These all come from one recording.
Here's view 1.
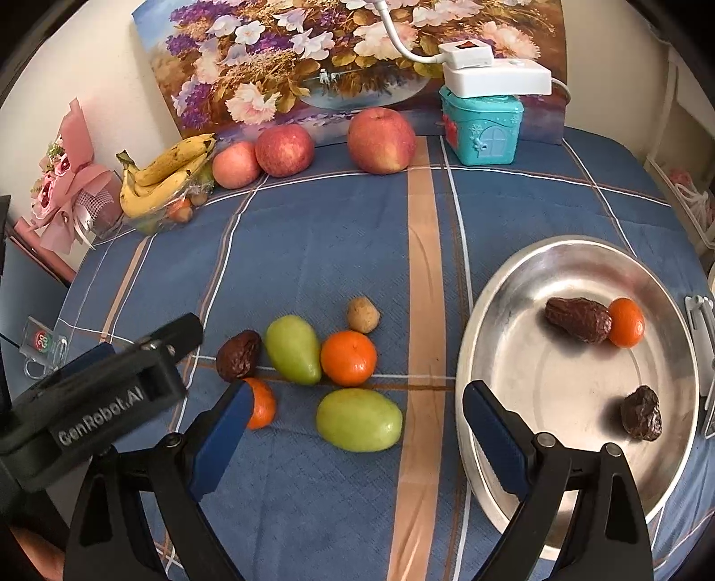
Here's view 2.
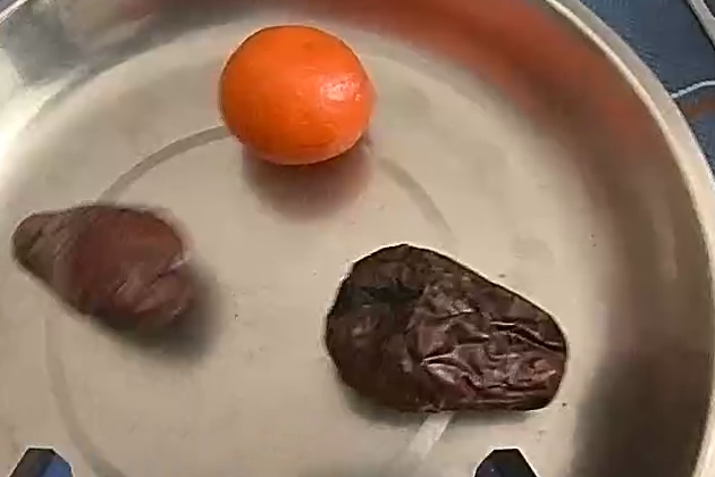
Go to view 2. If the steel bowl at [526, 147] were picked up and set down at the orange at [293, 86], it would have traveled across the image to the left.
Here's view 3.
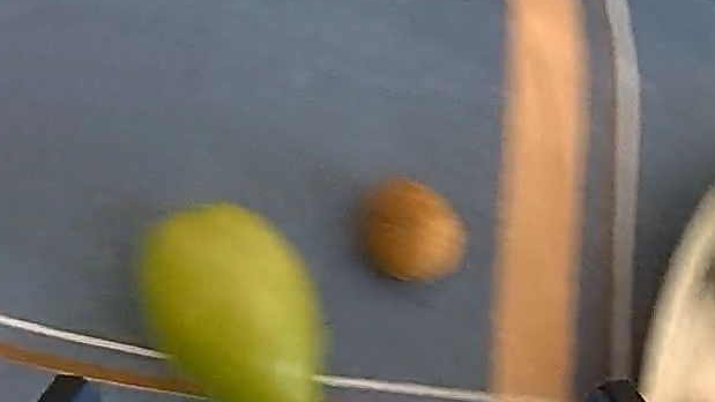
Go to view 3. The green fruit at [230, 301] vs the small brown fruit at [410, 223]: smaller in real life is the small brown fruit.
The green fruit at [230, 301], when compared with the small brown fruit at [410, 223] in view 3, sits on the left.
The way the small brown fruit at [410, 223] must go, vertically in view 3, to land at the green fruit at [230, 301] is down.
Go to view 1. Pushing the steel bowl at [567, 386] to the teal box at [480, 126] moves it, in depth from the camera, farther
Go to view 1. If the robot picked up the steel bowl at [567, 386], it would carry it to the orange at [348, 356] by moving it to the left in the frame.
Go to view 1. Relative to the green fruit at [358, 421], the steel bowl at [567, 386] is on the right in the image.
